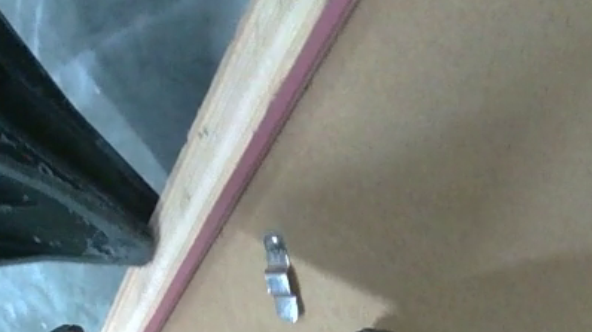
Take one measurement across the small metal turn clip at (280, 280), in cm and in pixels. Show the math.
True size ≈ 2.4 cm
Opposite edges: (267, 234), (292, 323)
Size in pixels = √((292 - 267)² + (323 - 234)²) = 92 px
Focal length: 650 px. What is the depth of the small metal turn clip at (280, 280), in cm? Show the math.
Distance from the camera = focal length · true size / size in pixels = 650 · 2.4 / 92 = 17.0 cm
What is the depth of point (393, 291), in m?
0.142
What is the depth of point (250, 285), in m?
0.176
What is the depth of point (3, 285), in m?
0.335
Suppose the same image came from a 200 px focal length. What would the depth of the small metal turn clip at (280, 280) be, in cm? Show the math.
Distance from the camera = focal length · true size / size in pixels = 200 · 2.4 / 92 = 5.2 cm
